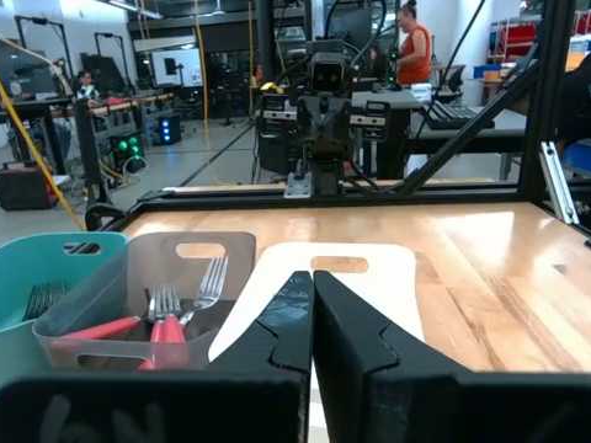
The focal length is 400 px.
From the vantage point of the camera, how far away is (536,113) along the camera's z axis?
682mm

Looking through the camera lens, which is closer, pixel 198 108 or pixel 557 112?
pixel 557 112

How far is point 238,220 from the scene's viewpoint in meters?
0.711

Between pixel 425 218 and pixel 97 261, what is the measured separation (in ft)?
1.654

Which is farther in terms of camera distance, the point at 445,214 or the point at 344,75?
the point at 445,214

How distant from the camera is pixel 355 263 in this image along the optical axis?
40.7cm

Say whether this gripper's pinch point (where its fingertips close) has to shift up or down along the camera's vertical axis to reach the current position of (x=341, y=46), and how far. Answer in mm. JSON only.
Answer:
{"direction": "up", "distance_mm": 294}

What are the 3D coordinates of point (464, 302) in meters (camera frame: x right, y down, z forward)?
(0.182, 0.087, 0.440)

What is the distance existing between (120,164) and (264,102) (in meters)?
4.318

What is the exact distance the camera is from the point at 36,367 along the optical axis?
29.5 cm

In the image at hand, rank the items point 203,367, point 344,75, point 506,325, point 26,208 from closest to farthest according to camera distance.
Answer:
point 203,367, point 506,325, point 344,75, point 26,208

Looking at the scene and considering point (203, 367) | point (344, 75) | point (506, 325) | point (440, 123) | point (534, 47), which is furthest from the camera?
point (440, 123)

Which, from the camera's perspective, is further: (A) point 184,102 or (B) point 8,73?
(A) point 184,102

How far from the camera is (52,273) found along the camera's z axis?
46.2 cm

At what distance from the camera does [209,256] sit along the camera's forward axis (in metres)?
0.444

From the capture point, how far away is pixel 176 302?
0.433m

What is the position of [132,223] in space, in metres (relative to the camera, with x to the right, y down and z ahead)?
(-0.303, 0.003, 0.722)

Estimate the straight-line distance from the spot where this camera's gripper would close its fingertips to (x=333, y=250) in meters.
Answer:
0.286

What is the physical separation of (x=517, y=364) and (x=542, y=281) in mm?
164

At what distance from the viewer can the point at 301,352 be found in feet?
0.210

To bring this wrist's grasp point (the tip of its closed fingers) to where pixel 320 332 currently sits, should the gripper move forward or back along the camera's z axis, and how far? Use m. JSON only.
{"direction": "back", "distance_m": 0.021}

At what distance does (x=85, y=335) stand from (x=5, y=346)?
0.175 feet

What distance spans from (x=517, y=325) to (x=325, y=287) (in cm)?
37.7

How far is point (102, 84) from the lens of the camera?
4099mm

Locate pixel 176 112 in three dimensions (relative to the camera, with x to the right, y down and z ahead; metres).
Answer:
(-1.487, -1.358, 4.909)

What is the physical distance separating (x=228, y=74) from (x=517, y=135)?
4020 millimetres

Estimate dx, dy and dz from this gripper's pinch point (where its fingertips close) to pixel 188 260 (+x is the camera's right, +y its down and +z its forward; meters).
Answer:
(-0.125, 0.024, 0.338)
